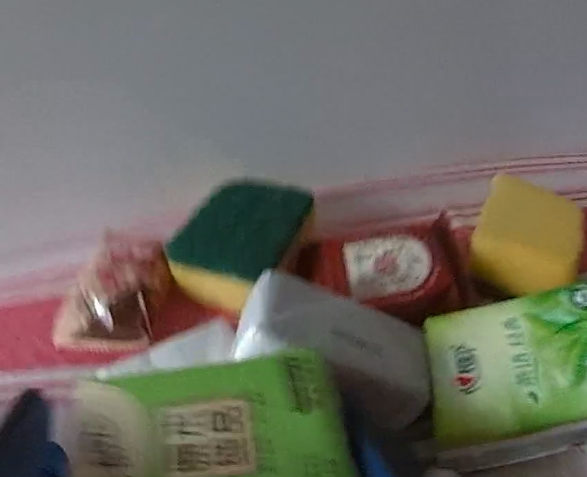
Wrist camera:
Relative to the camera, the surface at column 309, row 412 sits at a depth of 3.6 in.
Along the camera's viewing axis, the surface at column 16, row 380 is 6.4 in out.
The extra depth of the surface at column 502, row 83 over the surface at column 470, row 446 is 4.8 in.
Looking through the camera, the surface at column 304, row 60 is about 8.0 in away.
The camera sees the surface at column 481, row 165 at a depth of 10.5 in.
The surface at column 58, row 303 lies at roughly 7.9 in from the camera.
